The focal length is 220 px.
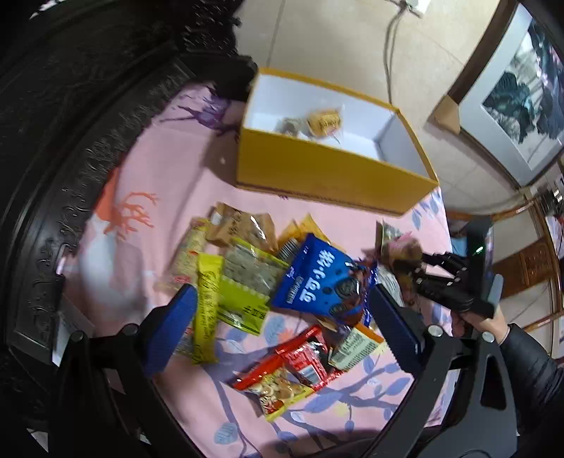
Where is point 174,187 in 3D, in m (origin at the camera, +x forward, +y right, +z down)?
(0.318, -0.174, -0.060)

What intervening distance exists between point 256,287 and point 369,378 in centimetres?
22.1

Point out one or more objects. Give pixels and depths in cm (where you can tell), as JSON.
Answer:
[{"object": "yellow box", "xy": [331, 173], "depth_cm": 29.7}, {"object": "framed painting", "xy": [521, 88]}, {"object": "red bag", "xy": [292, 366], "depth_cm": 21.8}, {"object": "blue cookie bag", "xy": [318, 278], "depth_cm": 23.6}]

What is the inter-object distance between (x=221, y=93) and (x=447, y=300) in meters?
0.597

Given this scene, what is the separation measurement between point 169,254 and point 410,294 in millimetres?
360

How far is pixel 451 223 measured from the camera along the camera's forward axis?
84.6 cm

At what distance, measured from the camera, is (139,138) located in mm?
330

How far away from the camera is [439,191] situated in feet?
1.550

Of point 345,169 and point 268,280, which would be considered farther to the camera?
point 345,169

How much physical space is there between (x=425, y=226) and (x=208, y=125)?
0.516 meters

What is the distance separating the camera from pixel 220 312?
24.6 cm

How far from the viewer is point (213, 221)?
0.276 metres

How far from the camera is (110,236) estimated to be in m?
0.252

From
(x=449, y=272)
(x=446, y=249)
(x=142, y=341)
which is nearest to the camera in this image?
(x=142, y=341)

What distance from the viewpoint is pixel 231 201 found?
32.8cm

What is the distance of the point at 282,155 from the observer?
10.79 inches

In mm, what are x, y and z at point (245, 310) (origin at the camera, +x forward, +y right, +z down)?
(247, -44, 105)

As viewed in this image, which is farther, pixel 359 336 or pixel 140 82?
pixel 140 82
